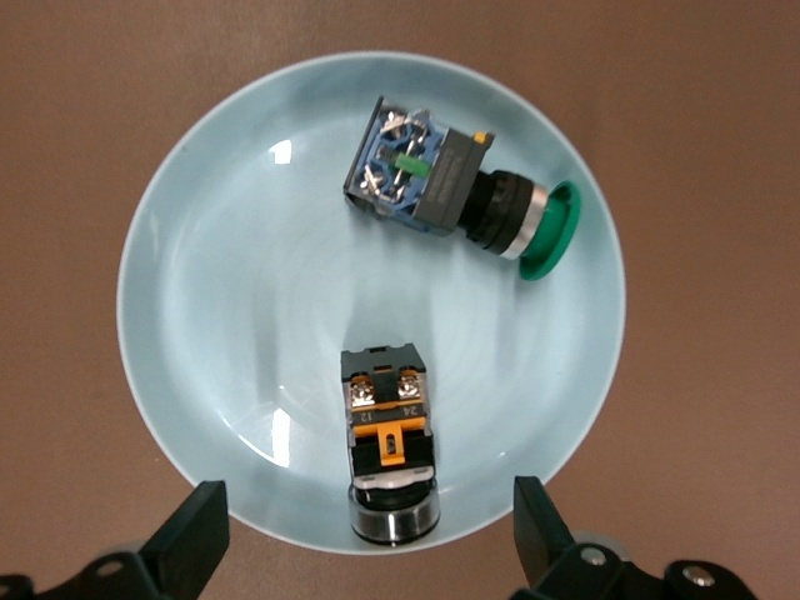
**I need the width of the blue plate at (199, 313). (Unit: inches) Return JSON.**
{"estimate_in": 7.2}

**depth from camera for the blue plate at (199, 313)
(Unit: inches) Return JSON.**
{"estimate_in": 7.2}

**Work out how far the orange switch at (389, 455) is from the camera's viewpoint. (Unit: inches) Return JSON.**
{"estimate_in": 6.5}

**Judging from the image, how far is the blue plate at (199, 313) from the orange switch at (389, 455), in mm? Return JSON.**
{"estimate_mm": 88}

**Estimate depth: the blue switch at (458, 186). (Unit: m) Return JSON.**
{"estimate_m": 0.161}

